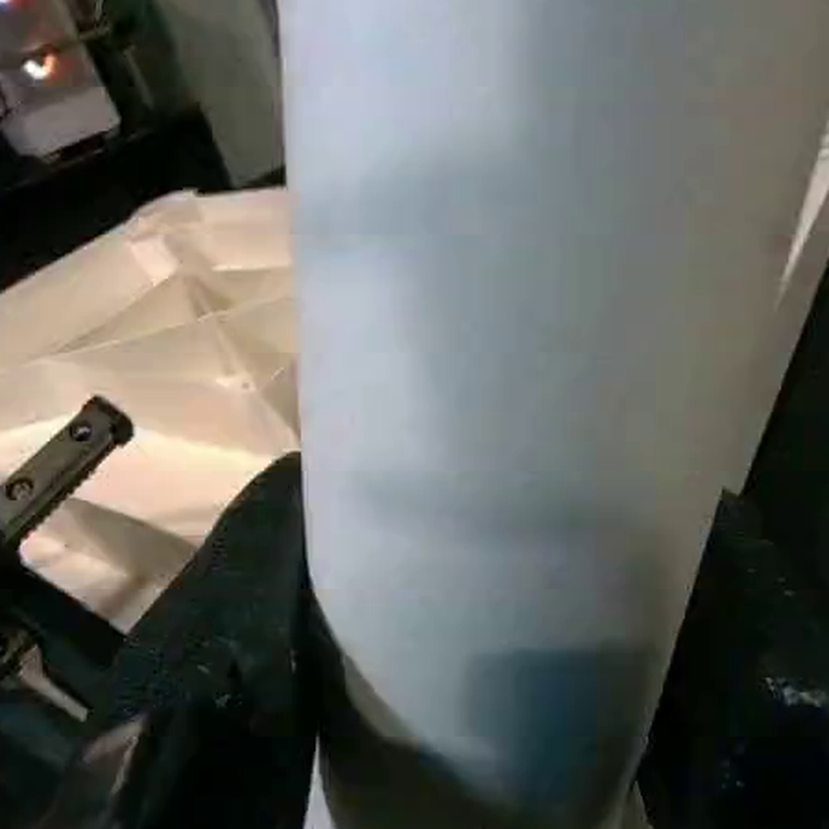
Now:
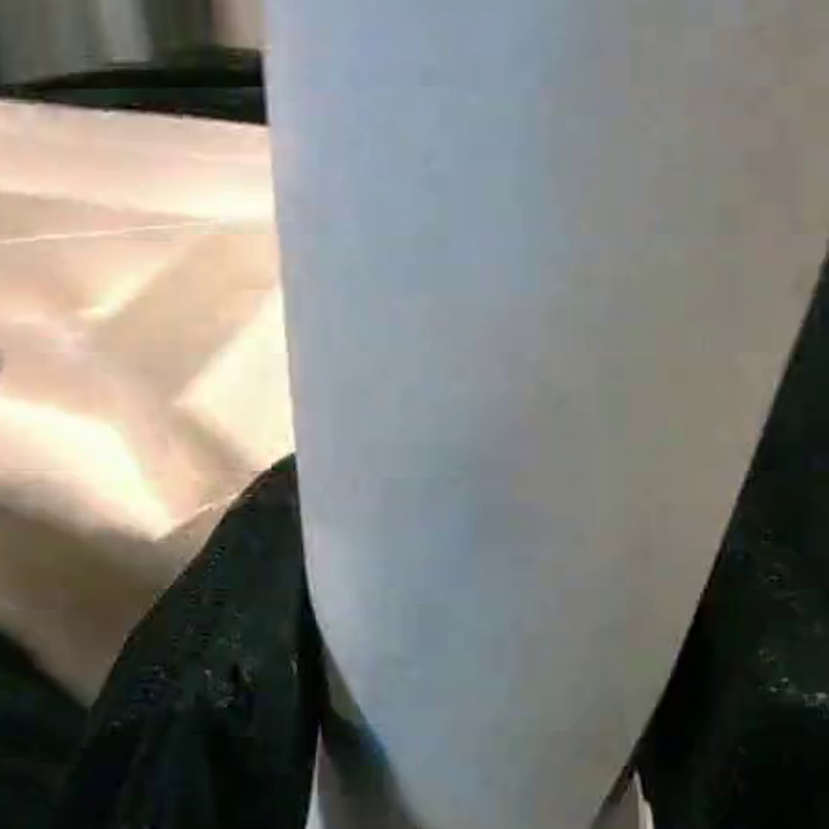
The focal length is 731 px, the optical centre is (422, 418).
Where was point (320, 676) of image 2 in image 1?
on the gripper
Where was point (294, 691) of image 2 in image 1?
on the gripper
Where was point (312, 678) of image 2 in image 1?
on the gripper
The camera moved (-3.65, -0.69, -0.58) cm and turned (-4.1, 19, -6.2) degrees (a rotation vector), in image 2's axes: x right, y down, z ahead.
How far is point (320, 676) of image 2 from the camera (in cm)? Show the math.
Same point in image 1: it moves with the camera, so can't triangulate
Estimated depth: about 7.4 cm
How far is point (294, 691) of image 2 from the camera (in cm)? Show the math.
Same point in image 1: it moves with the camera, so can't triangulate
Estimated depth: about 6.7 cm
